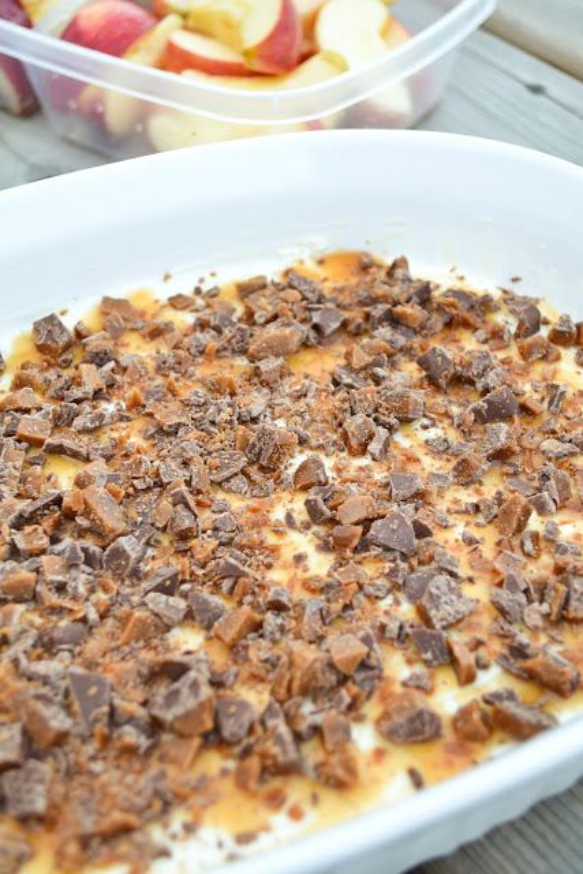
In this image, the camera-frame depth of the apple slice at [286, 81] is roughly 55.3 cm.
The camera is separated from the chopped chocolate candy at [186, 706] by 38.3 cm.
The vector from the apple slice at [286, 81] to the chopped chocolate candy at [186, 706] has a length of 26.3 cm.
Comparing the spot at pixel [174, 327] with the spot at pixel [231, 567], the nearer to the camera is the spot at pixel [231, 567].
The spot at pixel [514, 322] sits 49.0 cm from the camera.
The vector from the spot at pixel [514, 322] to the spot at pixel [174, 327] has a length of 11.1 cm.
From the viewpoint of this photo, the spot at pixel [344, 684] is 39.6 cm away.
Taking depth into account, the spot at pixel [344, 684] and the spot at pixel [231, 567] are 4.6 cm apart.
